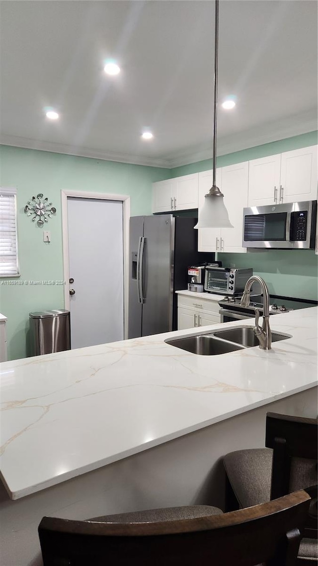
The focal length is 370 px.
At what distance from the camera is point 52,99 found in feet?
9.50

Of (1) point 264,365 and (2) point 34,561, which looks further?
(1) point 264,365

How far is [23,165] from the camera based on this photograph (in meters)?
4.04

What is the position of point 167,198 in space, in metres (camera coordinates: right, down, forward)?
(0.11, -1.11, 4.83)

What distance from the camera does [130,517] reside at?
100 centimetres

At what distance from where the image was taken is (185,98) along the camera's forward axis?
2.89 meters

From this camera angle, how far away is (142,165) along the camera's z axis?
4.96m

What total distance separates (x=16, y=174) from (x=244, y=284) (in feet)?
8.93

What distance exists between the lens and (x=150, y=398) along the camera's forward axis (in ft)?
4.12

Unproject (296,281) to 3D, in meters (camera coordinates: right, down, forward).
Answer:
(1.36, -0.01, 3.61)

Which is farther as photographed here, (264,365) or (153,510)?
(264,365)

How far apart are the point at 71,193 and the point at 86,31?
251cm

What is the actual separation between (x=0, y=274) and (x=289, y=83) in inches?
129

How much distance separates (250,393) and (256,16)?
1829 millimetres

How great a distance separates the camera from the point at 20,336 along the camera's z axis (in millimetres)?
4176

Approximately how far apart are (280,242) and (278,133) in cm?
116

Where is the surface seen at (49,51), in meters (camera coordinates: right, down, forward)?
(-0.65, -1.38, 2.19)

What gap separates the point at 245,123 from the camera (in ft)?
11.5

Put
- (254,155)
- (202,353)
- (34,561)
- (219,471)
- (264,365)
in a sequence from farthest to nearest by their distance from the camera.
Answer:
(254,155)
(202,353)
(264,365)
(219,471)
(34,561)

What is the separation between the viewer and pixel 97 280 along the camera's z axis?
15.6ft

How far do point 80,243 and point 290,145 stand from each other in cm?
261

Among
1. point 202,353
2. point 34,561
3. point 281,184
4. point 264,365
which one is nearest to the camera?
point 34,561

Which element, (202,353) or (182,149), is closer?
(202,353)
